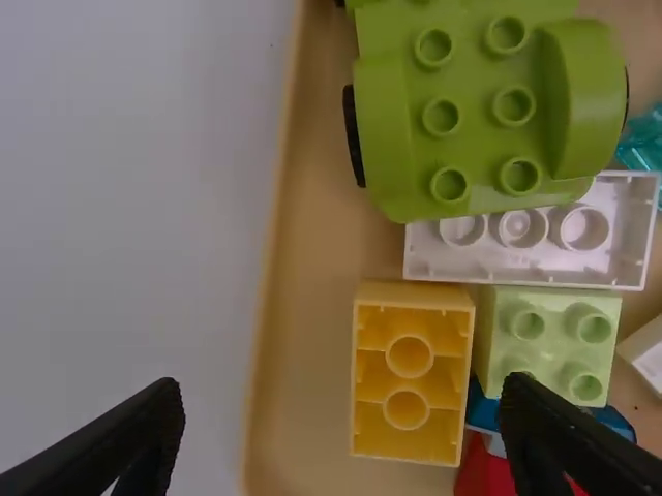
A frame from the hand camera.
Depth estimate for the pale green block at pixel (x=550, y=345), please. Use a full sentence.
The estimated depth of the pale green block at pixel (x=550, y=345) from the camera is 0.116 m.
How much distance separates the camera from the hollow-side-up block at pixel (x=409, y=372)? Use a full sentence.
The distance from the camera to the hollow-side-up block at pixel (x=409, y=372) is 0.118 m.
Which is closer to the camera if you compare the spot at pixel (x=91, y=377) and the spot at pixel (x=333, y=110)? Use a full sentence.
Measured from the camera, the closer of the spot at pixel (x=91, y=377) and the spot at pixel (x=333, y=110) is the spot at pixel (x=333, y=110).
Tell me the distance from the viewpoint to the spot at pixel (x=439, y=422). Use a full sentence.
The distance from the camera to the spot at pixel (x=439, y=422) is 0.122 m.
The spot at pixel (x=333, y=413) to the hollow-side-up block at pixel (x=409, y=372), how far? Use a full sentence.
The real-world distance between the spot at pixel (x=333, y=413) and the hollow-side-up block at pixel (x=409, y=372) is approximately 0.047 m.
